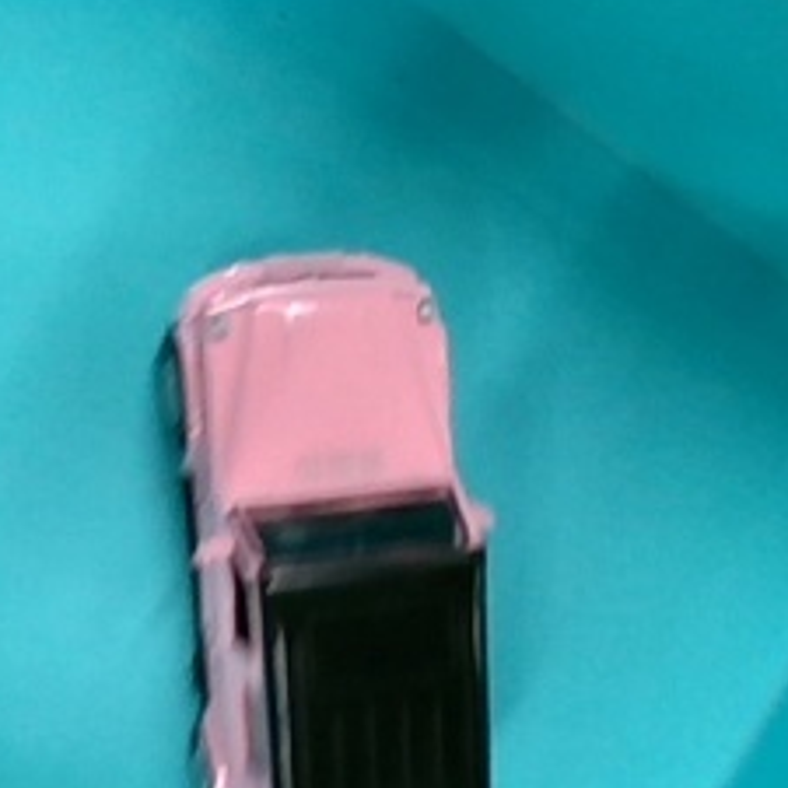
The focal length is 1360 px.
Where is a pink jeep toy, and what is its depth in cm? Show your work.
Pixel: (302, 365)
Edge pixels: (198, 600), (481, 574)
Size in the image = sqrt((481 - 198)^2 + (600 - 574)^2) = 284 px
True size: about 5.4 cm
Depth = focal length * true size / size in the image = 1360 * 5.4 / 284 = 25.9 cm
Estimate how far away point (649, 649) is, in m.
0.311
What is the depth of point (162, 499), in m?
0.271
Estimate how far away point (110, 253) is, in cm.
25.6
